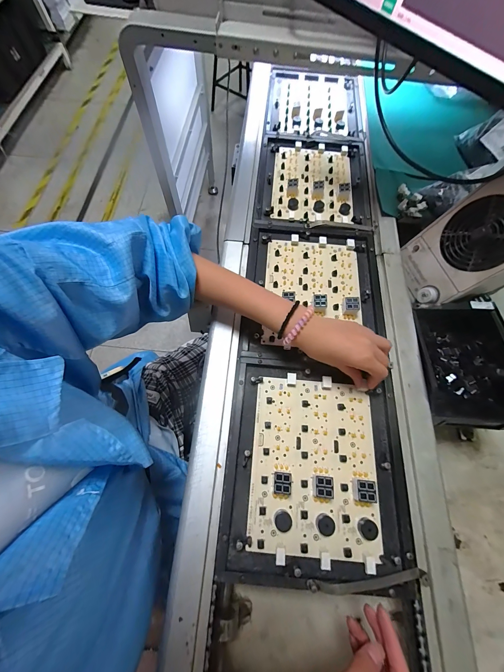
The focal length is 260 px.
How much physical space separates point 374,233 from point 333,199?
115 mm

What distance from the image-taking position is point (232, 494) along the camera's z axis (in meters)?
0.334

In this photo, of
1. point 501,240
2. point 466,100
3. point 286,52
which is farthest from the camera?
point 466,100

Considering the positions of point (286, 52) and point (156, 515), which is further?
point (286, 52)

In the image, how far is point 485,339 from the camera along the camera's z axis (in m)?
0.433

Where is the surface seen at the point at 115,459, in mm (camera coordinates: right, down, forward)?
(-123, 112, 231)

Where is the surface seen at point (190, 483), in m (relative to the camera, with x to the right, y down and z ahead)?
(-0.078, 0.188, 0.327)

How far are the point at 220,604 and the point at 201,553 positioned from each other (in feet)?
0.371

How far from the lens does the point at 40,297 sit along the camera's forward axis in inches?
9.15

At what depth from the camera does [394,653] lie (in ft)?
0.798

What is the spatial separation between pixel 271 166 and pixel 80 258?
0.467 metres

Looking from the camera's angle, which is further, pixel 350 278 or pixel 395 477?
pixel 350 278

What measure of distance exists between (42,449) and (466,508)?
1.962 ft

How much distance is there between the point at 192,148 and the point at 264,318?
3.282 ft

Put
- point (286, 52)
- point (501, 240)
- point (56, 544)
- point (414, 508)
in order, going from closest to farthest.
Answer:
1. point (56, 544)
2. point (414, 508)
3. point (501, 240)
4. point (286, 52)

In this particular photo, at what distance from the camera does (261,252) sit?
481mm

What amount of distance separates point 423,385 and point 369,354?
13.7cm

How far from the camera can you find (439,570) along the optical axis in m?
0.295

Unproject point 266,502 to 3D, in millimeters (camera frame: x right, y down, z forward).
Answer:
(19, 214, 331)

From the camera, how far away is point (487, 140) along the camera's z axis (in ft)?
1.738

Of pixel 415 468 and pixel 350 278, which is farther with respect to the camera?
pixel 350 278

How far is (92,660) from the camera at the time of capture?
0.715 ft

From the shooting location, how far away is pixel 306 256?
47.9 centimetres
